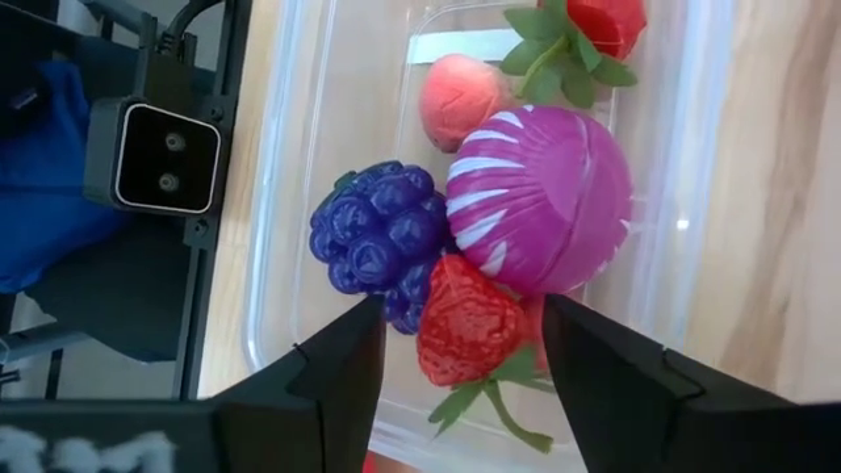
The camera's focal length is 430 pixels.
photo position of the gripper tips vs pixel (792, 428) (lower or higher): higher
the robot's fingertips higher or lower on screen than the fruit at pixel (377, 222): lower
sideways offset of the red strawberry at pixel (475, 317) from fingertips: 2mm to the right
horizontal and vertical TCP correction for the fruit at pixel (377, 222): 24mm to the left / 17mm up
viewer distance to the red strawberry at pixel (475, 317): 105mm
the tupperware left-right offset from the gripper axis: 39mm to the left
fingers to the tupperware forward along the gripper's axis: 108mm
